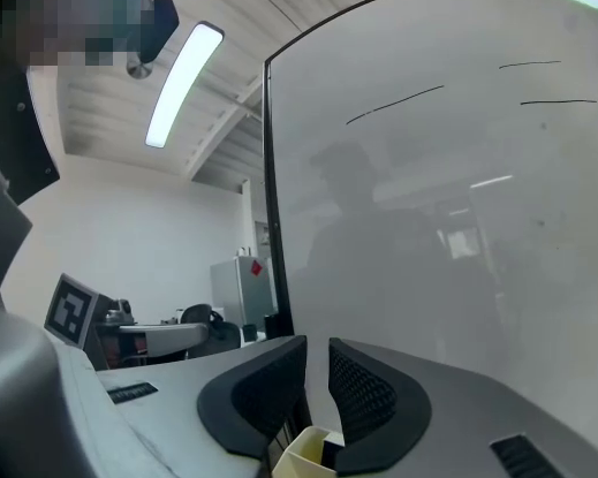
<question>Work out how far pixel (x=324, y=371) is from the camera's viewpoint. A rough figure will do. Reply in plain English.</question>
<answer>Around 0.2 m.</answer>
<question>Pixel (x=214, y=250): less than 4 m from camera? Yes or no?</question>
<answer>Yes</answer>
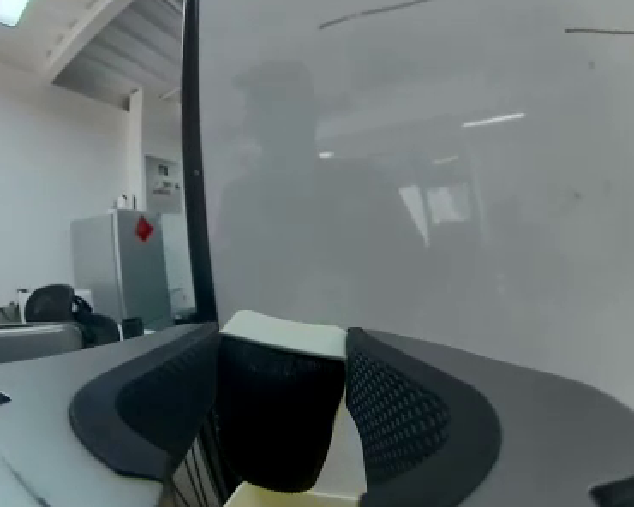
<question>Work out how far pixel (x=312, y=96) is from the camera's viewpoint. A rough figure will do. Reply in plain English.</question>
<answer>Around 0.2 m.</answer>
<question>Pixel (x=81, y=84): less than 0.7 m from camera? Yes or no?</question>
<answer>No</answer>
